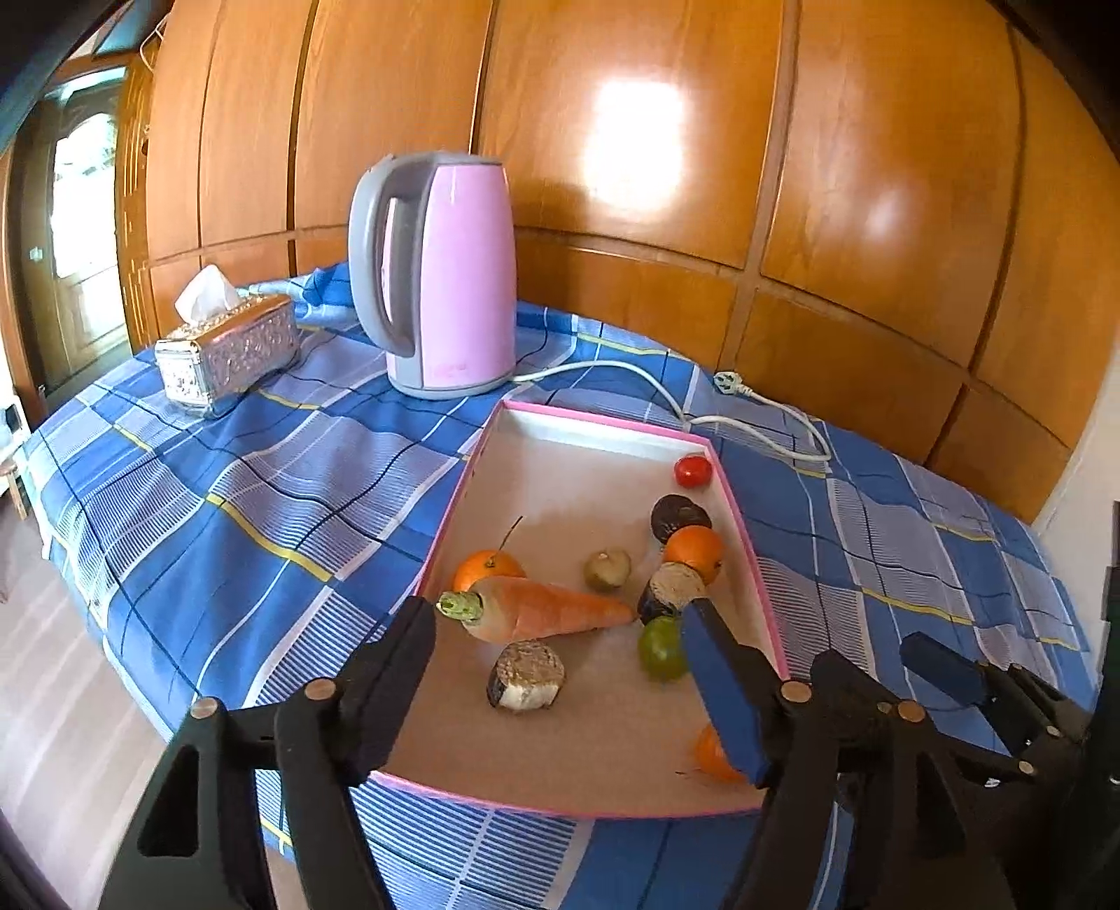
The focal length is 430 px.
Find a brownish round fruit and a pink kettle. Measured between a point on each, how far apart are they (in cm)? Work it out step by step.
Brownish round fruit: at (607, 568), depth ≈ 23.7 cm
Pink kettle: at (442, 274), depth ≈ 33.5 cm
Difference across the image ≈ 26.5 cm
Depth difference = 33.5 - 23.7 = 9.8 cm
Total distance = √(difference across the image² + depth difference²) = √(26.5² + 9.8²) = 28.3 cm
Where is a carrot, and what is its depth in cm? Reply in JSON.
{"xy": [554, 610], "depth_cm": 18.7}
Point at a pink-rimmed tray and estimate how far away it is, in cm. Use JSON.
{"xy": [456, 501], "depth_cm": 25.2}
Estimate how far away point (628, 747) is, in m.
0.172
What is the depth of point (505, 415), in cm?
35.7
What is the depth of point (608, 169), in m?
0.424
